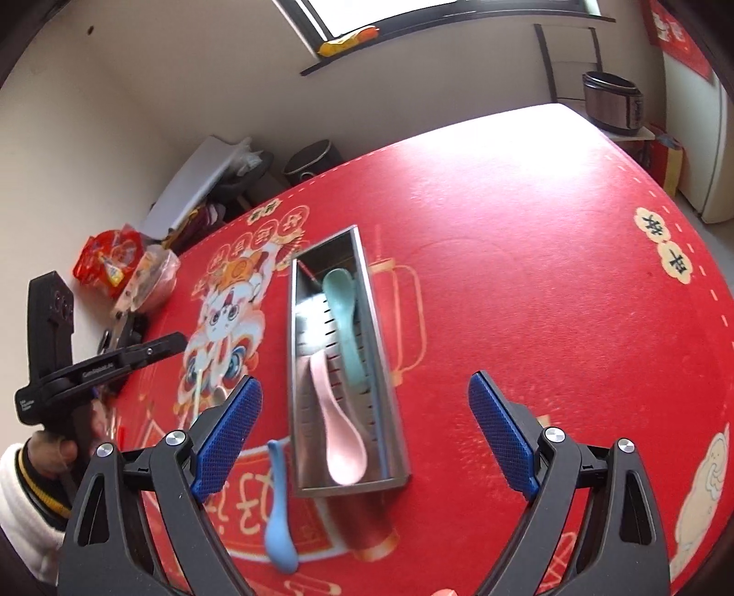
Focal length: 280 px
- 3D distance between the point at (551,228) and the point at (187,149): 156.3 centimetres
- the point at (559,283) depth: 22.2 centimetres
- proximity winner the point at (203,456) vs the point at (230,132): the point at (203,456)
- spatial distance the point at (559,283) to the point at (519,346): 7.7 centimetres
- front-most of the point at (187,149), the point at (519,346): the point at (519,346)
